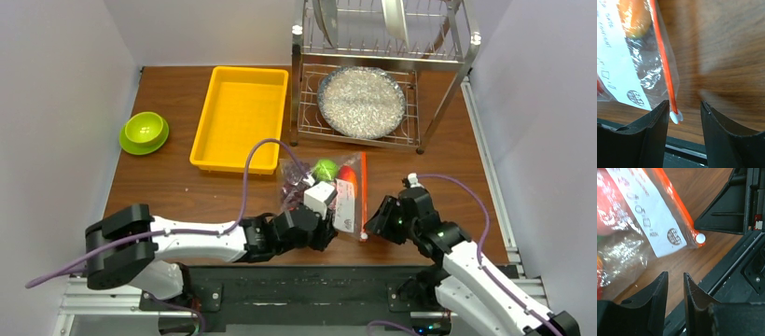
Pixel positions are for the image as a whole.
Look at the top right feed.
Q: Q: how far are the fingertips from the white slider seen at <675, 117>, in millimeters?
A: I'd put it at 21 millimeters.
